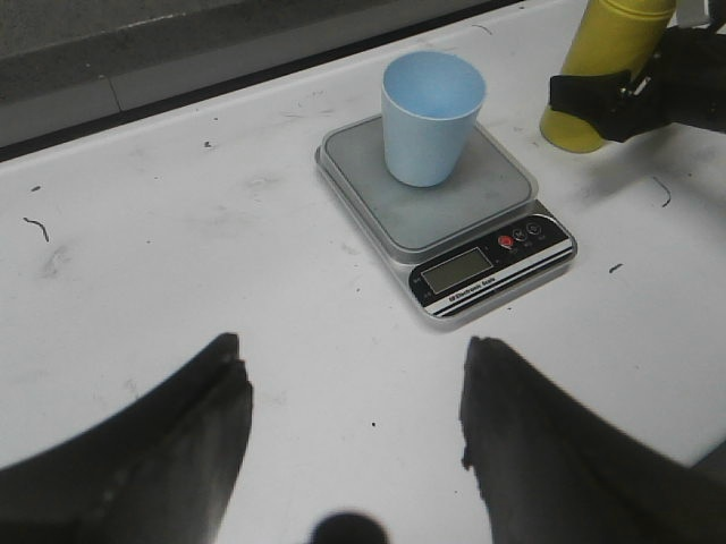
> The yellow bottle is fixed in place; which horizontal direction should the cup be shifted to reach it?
right
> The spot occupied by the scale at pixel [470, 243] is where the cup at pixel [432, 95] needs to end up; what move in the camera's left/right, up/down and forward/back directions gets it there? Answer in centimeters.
right 3.0 centimetres; down 11.5 centimetres; forward 0.0 centimetres
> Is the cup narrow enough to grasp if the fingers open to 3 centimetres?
no
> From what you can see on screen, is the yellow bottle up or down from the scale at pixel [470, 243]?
up
